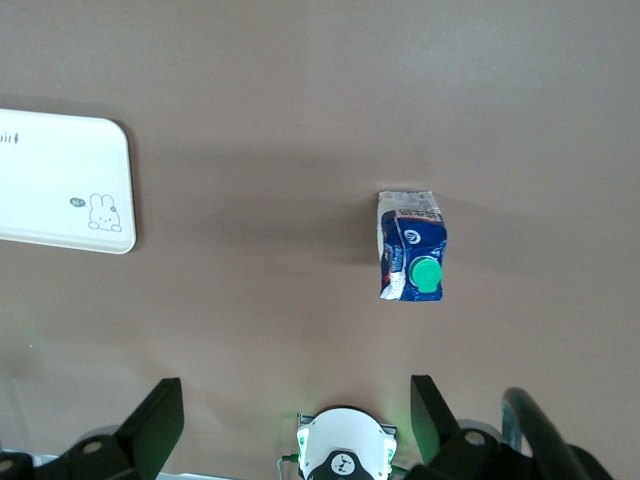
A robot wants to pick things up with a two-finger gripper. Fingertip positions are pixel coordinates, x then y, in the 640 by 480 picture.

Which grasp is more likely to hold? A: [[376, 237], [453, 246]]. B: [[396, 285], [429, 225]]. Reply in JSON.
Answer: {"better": "A", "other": "finger_hits_object"}

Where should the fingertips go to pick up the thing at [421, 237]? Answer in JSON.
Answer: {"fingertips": [[373, 256], [451, 260]]}

